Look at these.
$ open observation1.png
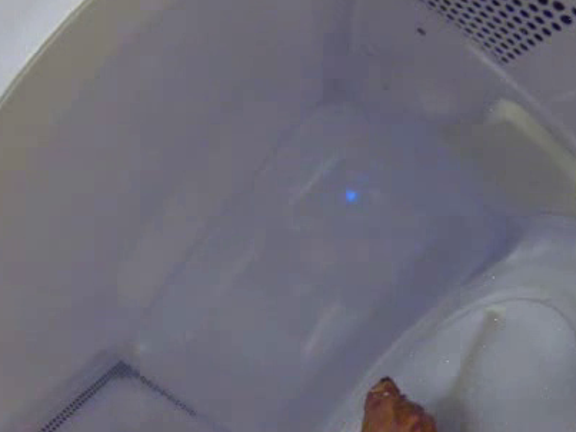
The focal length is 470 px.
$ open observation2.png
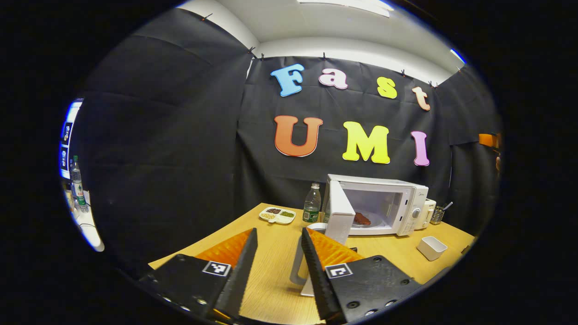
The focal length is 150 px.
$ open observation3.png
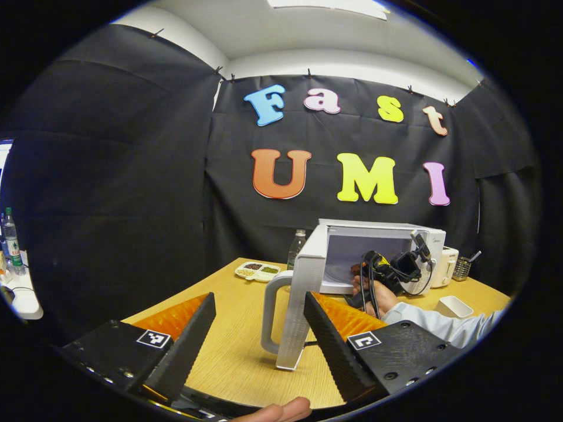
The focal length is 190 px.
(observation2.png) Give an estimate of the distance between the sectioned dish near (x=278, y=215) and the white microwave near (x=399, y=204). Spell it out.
forty-nine centimetres
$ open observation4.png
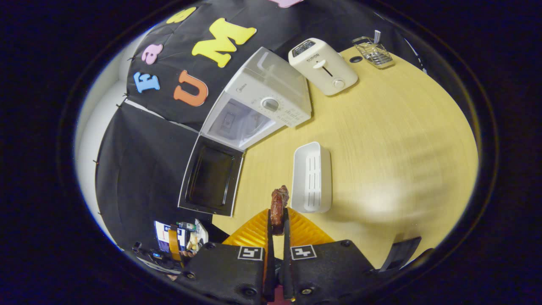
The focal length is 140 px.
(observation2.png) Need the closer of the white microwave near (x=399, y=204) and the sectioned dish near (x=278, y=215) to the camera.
the white microwave
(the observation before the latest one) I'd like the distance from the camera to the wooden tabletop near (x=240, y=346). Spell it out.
twenty-four centimetres
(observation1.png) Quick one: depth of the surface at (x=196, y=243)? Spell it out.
thirty-one centimetres
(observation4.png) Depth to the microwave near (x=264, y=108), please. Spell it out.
thirty-four centimetres
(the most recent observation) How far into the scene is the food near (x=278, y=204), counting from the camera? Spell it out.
twelve centimetres
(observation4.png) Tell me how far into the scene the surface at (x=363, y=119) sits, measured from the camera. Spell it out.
twenty-four centimetres
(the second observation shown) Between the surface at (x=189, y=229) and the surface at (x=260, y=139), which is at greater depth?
the surface at (x=260, y=139)
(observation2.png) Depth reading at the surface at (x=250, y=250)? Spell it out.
ten centimetres
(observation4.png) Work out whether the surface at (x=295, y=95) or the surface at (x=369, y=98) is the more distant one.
the surface at (x=295, y=95)
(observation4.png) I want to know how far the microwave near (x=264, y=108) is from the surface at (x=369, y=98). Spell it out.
twenty-seven centimetres
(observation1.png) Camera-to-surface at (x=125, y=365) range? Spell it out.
thirty-two centimetres
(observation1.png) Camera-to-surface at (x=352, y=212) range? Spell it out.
thirty-one centimetres
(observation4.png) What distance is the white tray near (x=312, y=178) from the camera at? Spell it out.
thirty centimetres
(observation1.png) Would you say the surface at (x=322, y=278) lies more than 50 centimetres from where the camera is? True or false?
false
